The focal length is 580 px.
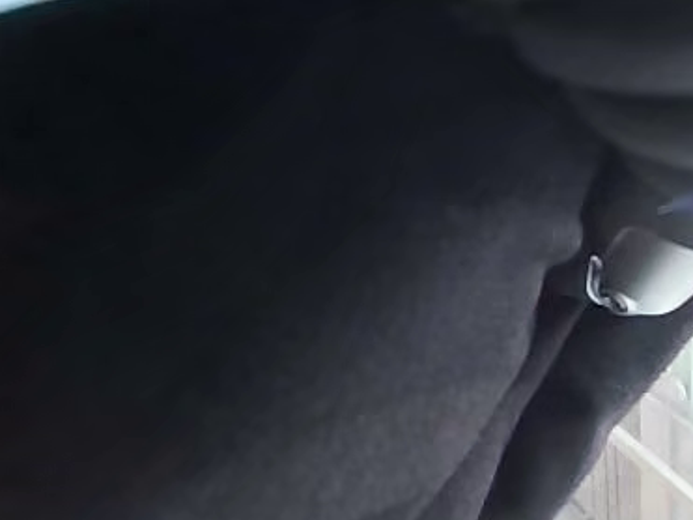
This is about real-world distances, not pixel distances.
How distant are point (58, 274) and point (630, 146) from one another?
8.8 cm

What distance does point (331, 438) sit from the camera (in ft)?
0.288

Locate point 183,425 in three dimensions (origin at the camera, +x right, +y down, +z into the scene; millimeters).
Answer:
(-26, 27, 99)

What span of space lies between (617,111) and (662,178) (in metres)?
0.015

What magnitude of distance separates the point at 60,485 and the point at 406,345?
0.054m

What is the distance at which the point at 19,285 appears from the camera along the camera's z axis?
90 mm

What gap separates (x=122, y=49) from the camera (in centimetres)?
10.3

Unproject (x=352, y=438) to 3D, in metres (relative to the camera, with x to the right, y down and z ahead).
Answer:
(0.001, 0.026, 0.083)

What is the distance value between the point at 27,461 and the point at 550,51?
9.3 cm

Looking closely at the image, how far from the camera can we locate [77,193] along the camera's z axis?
98mm

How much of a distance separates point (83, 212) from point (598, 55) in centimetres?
7.9

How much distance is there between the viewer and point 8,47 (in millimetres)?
96

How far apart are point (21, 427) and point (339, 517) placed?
0.049 m

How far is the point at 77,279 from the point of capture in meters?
0.099

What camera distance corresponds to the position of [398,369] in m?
0.092

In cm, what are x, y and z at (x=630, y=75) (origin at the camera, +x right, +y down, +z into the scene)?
(3.8, -2.5, 7.6)

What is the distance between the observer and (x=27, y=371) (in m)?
0.099

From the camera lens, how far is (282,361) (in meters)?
0.102
